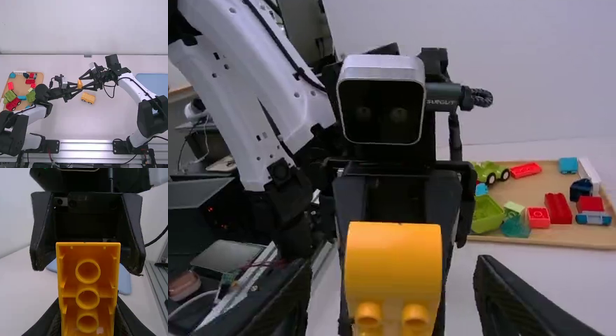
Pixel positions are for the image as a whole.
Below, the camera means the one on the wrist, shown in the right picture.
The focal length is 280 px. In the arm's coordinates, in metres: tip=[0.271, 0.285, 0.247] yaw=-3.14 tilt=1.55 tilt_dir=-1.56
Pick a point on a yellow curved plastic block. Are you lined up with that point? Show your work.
Yellow curved plastic block: at (393, 262)
Going straight down, the gripper lands at: (394, 272)
Gap right in the image ≈ 0.001 m
Gap up in the image ≈ -0.005 m, after correcting for the viewing angle (in raw pixels, the point is above the landing spot)
Image right, in the arm's axes = (cos(yaw), sin(yaw)) = (cos(-3.14), sin(-3.14)) = (-1.000, -0.002)
Image up, in the arm's axes = (-sin(yaw), cos(yaw)) = (0.002, -1.000)
Move = gap right × image right + gap up × image up = 0.001 × (-1.000, -0.002) + (-0.005) × (0.002, -1.000) = (-0.001, 0.005) m
Goal = tip + move = (0.271, 0.285) + (-0.001, 0.005) = (0.270, 0.290) m
Distance to move = √((-0.001)² + 0.005²) = 0.005 m
Lined up (within 0.02 m)? 0.005 < 0.02, so yes
